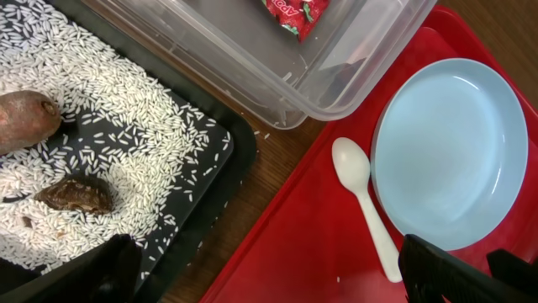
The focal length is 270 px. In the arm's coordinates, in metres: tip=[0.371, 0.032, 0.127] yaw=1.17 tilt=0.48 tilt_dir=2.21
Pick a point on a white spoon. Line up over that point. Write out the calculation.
White spoon: pixel (350, 159)
Spot straight below the gripper: (227, 186)
Error right in the picture ≈ 0.107 m
Error up in the picture ≈ 0.021 m
Picture right, in the arm's axes = (cos(yaw), sin(yaw)) = (cos(1.17), sin(1.17)) = (0.390, 0.921)
Picture up, in the arm's axes = (-sin(yaw), cos(yaw)) = (-0.921, 0.390)
Move = error right · picture right + error up · picture up = 0.107 · (0.390, 0.921) + 0.021 · (-0.921, 0.390) = (0.022, 0.107) m
Goal = tip + move = (0.371, 0.032) + (0.022, 0.107) = (0.393, 0.139) m
Length of the move = √(0.022² + 0.107²) = 0.109 m
Lined up to begin with (within 0.02 m)? 0.109 ≥ 0.02, so no
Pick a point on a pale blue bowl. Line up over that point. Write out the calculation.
Pale blue bowl: pixel (450, 144)
Spot straight below the gripper: (227, 186)
Error right in the picture ≈ 0.227 m
Error up in the picture ≈ 0.035 m
Picture right, in the arm's axes = (cos(yaw), sin(yaw)) = (cos(1.17), sin(1.17)) = (0.390, 0.921)
Picture up, in the arm's axes = (-sin(yaw), cos(yaw)) = (-0.921, 0.390)
Move = error right · picture right + error up · picture up = 0.227 · (0.390, 0.921) + 0.035 · (-0.921, 0.390) = (0.056, 0.223) m
Goal = tip + move = (0.371, 0.032) + (0.056, 0.223) = (0.427, 0.255) m
Length of the move = √(0.056² + 0.223²) = 0.230 m
Lined up to begin with (within 0.02 m)? 0.230 ≥ 0.02, so no
